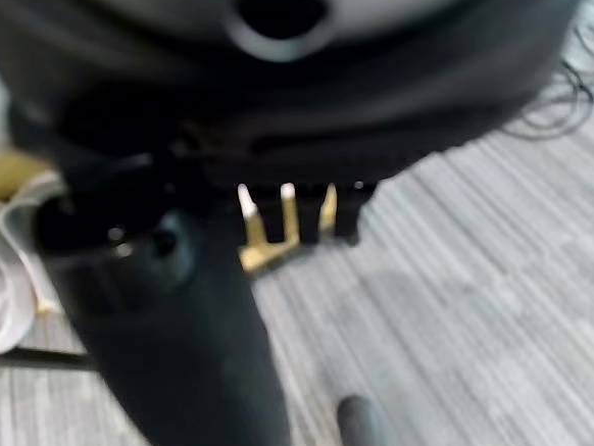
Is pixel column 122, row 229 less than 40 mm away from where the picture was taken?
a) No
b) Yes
a) No
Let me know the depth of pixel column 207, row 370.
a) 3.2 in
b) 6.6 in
a) 3.2 in
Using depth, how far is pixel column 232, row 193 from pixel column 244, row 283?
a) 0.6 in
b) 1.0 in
b) 1.0 in
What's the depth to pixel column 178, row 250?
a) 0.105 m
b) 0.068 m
b) 0.068 m
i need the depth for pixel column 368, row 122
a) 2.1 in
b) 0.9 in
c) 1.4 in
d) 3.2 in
a) 2.1 in
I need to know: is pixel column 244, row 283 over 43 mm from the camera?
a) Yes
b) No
a) Yes
